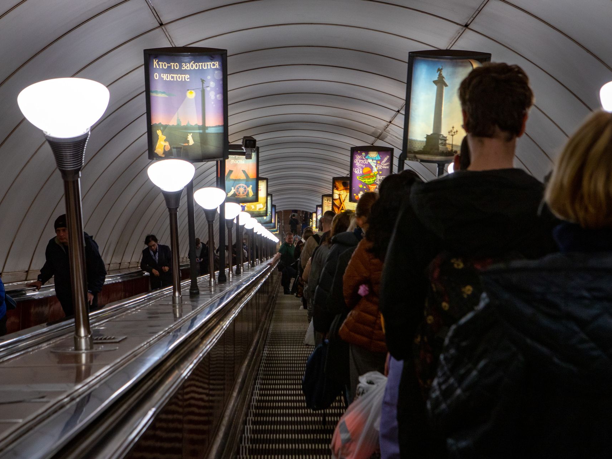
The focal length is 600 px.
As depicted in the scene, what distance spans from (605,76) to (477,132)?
34.5 feet

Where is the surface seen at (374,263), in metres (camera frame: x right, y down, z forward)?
(0.43, 0.22, 3.84)

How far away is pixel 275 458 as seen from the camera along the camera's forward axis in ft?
16.3

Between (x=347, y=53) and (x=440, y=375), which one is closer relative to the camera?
(x=440, y=375)

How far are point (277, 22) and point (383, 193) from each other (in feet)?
42.2

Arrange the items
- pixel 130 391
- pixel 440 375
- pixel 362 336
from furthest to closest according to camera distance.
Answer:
1. pixel 362 336
2. pixel 130 391
3. pixel 440 375

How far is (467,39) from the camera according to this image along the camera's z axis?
46.1ft

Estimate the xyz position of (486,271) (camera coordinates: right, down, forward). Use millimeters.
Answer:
(423, 99, 1425)

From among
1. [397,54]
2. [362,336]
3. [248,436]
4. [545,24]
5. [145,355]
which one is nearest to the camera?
[145,355]

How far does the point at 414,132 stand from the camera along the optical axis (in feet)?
33.9

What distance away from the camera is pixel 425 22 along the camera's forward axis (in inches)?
548

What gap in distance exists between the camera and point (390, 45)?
52.0 ft

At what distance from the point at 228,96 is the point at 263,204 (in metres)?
7.03

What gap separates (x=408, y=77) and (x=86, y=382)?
334 inches

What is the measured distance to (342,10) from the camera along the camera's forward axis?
1434 cm

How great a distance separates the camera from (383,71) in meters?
18.0

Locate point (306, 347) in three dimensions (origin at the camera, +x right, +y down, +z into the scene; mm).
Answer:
(12, 2048, 10478)

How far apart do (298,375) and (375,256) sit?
511 centimetres

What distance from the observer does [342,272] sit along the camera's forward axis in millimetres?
4473

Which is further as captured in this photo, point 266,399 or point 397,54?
point 397,54

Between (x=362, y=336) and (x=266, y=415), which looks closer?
(x=362, y=336)

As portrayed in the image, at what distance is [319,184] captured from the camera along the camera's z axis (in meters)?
45.8

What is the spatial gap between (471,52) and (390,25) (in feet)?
16.5
